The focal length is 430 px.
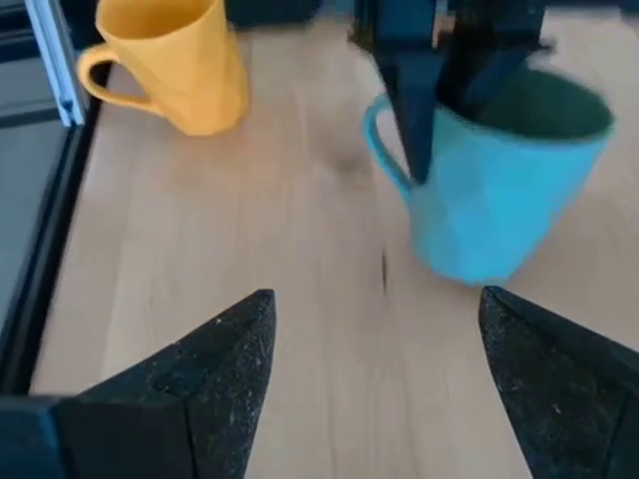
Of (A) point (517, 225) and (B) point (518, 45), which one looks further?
(A) point (517, 225)

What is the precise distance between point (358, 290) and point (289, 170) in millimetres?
112

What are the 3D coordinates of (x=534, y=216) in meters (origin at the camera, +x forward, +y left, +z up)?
(0.203, -0.103, 0.011)

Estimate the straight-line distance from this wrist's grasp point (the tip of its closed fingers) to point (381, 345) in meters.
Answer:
0.156

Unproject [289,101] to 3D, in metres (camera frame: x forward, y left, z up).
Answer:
(0.367, 0.025, 0.116)

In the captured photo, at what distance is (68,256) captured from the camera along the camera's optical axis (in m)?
0.325

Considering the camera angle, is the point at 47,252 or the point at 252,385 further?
the point at 47,252

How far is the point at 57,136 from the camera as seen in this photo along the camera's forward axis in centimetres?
39.1

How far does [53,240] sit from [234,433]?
31.6 cm

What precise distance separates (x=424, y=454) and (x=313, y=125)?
0.809 ft

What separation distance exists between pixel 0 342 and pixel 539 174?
34.1 centimetres

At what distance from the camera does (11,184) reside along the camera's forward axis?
0.376 metres

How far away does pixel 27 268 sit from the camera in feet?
1.059

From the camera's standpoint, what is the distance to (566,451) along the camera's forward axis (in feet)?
0.239

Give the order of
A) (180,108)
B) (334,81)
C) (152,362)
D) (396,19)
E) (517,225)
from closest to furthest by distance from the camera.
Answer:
(152,362)
(396,19)
(517,225)
(180,108)
(334,81)

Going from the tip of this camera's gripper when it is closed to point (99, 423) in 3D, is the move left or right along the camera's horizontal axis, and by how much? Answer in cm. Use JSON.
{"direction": "left", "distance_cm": 3.5}

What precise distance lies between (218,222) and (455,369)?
0.616 feet

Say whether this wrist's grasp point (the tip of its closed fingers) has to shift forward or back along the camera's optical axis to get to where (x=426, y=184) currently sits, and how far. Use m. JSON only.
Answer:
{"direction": "forward", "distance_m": 0.113}

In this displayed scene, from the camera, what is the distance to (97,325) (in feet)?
0.962

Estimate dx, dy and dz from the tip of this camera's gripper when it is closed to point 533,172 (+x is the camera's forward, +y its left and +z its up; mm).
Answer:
(74, -77, 47)

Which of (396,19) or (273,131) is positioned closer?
(396,19)

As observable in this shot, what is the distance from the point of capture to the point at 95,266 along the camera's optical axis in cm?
31.6

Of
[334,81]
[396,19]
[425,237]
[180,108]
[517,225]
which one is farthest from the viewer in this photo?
[334,81]

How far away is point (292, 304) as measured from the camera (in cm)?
27.9

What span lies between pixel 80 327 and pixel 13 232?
4.51 inches

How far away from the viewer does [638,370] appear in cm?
6.4

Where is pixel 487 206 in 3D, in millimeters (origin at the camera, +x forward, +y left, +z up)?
(204, -81, 16)
